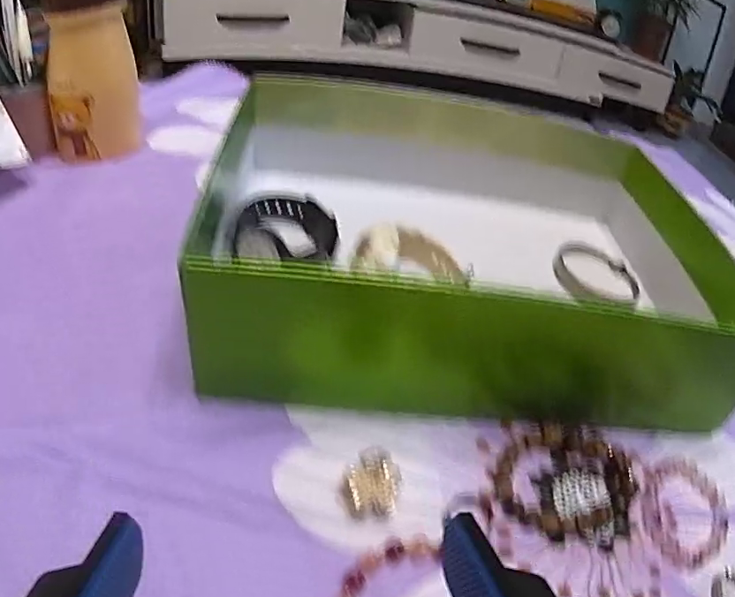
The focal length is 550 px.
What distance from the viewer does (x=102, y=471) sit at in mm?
182

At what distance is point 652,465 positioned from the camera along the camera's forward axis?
0.229 metres

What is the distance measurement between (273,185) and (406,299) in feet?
0.662

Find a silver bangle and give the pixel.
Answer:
(598, 269)

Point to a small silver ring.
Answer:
(729, 592)

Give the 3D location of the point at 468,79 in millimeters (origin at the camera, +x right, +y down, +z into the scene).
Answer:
(395, -828, 1905)

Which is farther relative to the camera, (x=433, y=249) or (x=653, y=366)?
(x=433, y=249)

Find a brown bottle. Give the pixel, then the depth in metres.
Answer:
(91,75), 0.325 metres

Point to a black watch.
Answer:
(285,227)

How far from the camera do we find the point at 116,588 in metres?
0.085

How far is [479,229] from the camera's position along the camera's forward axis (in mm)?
352

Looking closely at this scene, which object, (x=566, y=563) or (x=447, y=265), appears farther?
(x=447, y=265)

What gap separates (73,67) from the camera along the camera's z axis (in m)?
0.316

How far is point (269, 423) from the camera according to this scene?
0.698 ft

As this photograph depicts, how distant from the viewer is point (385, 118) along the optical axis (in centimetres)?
34.4

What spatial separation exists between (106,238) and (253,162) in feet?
0.374

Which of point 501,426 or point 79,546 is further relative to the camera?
point 501,426

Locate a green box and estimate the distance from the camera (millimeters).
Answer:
(475, 349), 201 millimeters

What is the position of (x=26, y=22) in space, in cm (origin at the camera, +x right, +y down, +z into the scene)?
(-27.0, -24.8, 34.8)

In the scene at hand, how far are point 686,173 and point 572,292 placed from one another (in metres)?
0.408

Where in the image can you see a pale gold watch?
(400, 249)

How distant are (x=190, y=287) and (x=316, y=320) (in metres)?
0.045

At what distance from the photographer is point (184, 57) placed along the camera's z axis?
164.4 centimetres
